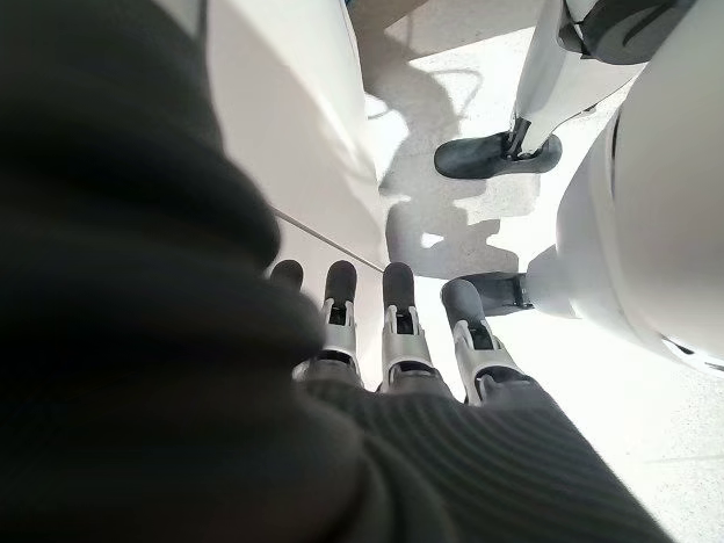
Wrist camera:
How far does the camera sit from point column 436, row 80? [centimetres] 61.6 centimetres
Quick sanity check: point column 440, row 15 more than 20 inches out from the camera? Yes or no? Yes
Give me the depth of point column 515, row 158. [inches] 22.0 inches
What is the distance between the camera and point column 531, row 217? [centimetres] 55.7 centimetres
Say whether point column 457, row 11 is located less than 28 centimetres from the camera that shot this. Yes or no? No
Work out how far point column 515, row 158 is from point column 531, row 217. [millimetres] 92 millimetres
